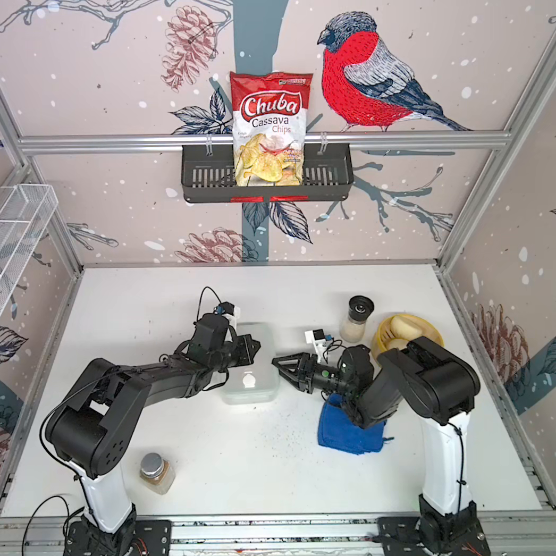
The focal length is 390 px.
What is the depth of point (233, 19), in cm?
79.3
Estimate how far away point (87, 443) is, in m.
0.48
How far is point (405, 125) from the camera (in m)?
0.96
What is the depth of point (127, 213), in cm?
113.7
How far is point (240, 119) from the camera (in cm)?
87.2
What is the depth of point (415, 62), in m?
0.85
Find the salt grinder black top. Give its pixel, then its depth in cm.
(361, 308), 97.7 cm
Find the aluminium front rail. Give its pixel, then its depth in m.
(36, 540), 0.761 m
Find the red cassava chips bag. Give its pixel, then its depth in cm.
(269, 110), 86.5 cm
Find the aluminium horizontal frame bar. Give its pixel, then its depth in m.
(27, 143), 0.942 m
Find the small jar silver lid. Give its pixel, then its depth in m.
(152, 465), 0.740 m
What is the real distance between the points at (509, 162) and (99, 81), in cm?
100.9
